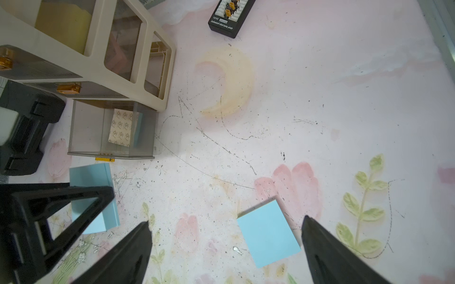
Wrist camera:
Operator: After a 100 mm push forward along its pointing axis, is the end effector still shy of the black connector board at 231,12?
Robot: yes
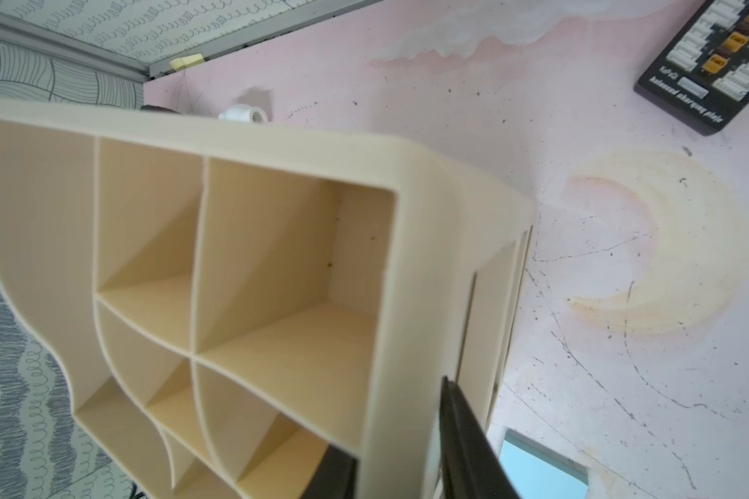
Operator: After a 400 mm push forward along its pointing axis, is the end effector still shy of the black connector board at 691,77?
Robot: no
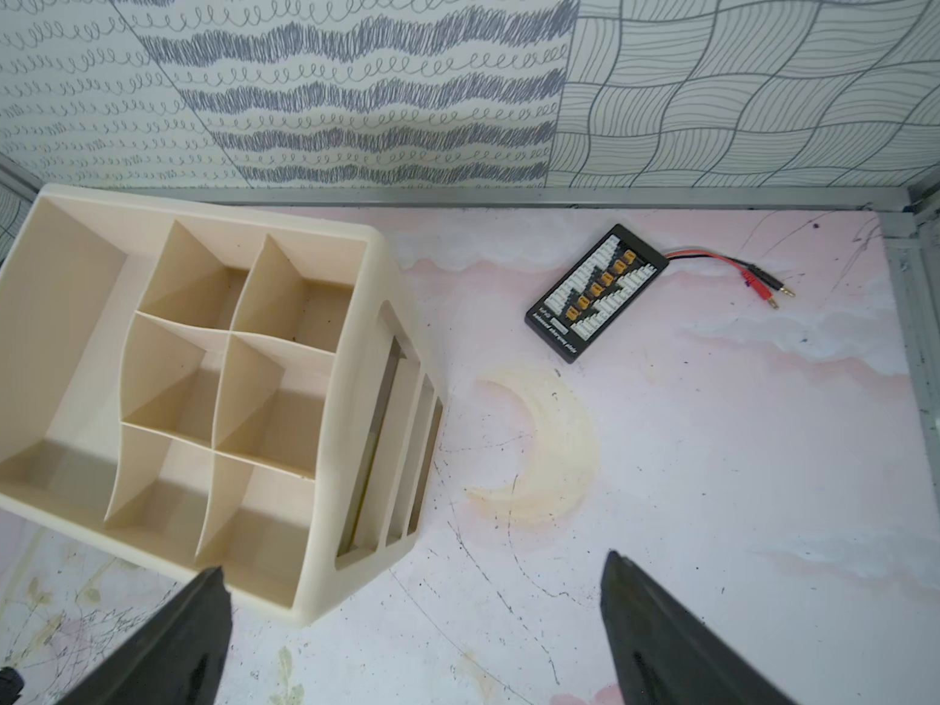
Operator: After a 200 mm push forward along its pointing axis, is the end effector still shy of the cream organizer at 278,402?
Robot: no
